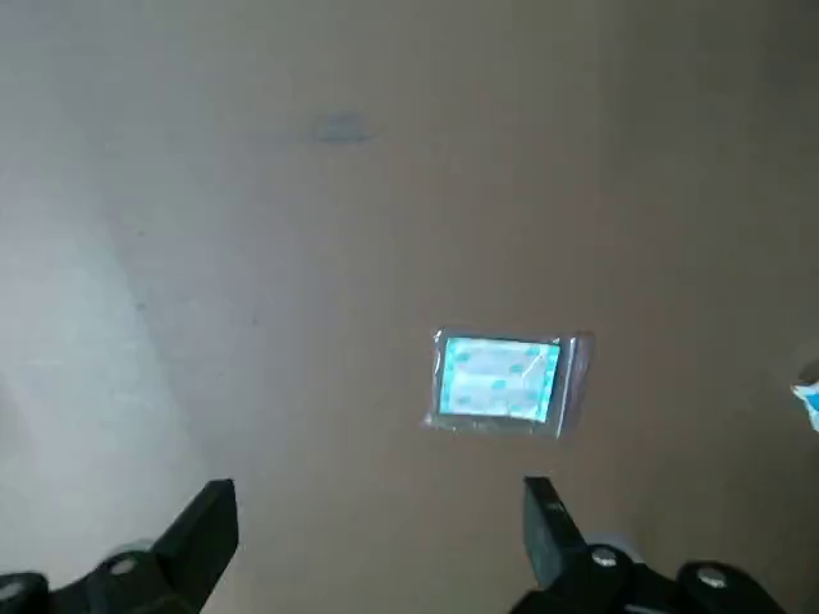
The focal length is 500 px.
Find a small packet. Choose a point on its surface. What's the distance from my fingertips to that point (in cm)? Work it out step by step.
Where the fingertips would meet: at (384, 482), depth ≈ 15.6 cm
Small packet: at (493, 383), depth ≈ 40.7 cm
Forward = object depth − fingertip depth = 40.7 − 15.6 = 25.1 cm
Right of the fingertips ≈ 7.6 cm
Down from the fingertips ≈ 0.6 cm
Distance = √(forward² + right² + down²) = √(25.1² + 7.6² + 0.6²) = 26.2 cm
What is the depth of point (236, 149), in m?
0.338
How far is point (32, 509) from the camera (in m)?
0.440
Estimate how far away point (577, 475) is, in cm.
44.3
